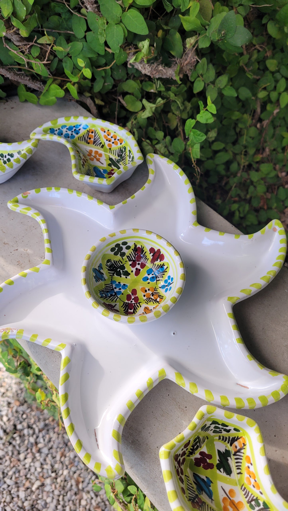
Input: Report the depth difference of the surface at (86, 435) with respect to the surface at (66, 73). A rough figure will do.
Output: -20cm
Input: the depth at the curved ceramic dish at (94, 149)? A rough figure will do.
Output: 55cm
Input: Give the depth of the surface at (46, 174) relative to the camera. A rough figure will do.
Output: 55cm
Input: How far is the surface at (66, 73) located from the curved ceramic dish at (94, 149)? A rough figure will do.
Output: 11cm
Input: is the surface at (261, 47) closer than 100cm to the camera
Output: yes
